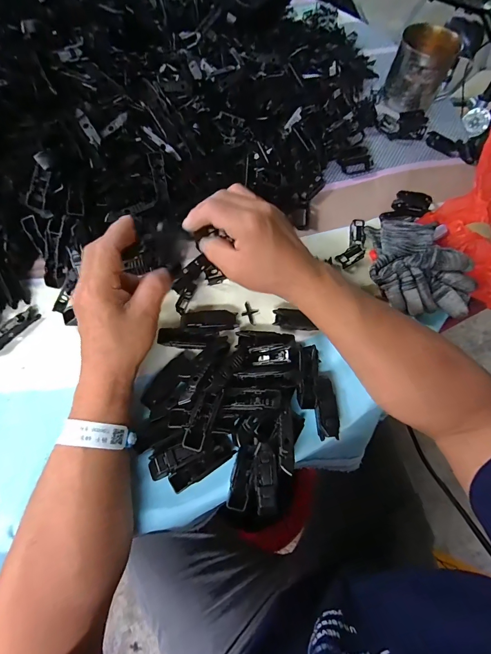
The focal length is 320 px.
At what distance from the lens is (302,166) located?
469 mm

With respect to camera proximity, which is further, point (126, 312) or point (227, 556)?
point (227, 556)

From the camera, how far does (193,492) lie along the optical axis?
0.32 m

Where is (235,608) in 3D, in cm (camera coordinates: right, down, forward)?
(-1.6, 43.2, 49.6)

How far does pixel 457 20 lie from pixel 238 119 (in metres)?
1.28

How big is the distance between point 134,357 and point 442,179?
1.596 feet

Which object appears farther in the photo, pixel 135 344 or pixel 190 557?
pixel 190 557

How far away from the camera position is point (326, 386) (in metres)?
0.35

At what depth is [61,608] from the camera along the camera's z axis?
0.751ft

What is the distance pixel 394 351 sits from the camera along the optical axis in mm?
319

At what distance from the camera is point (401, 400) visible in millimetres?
327

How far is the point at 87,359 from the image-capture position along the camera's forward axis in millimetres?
297

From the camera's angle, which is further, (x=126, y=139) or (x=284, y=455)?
(x=126, y=139)

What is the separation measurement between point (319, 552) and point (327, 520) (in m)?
0.06

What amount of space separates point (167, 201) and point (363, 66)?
491mm

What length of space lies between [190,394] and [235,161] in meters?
0.32

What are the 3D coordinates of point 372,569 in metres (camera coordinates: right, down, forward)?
(0.220, 0.420, 0.562)

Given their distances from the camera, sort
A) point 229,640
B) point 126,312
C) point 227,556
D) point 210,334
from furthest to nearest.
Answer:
point 227,556, point 229,640, point 210,334, point 126,312

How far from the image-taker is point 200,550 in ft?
1.76

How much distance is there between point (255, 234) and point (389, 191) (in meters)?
0.29

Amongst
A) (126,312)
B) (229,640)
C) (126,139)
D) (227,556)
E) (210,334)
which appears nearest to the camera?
(126,312)

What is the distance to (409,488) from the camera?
0.57 m

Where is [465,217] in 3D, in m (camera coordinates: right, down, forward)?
(0.301, -0.150, 0.442)
